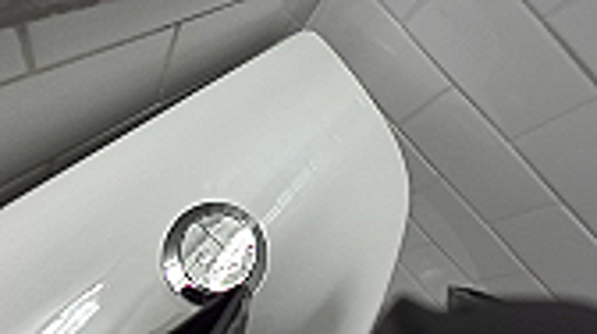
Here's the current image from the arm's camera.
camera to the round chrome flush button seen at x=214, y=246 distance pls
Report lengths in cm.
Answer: 21.5
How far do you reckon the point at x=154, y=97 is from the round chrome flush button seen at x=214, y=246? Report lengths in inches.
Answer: 5.4
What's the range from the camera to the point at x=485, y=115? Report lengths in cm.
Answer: 35.5
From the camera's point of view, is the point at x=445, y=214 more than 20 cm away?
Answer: Yes.
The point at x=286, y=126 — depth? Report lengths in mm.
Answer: 286
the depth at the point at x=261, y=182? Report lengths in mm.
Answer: 250
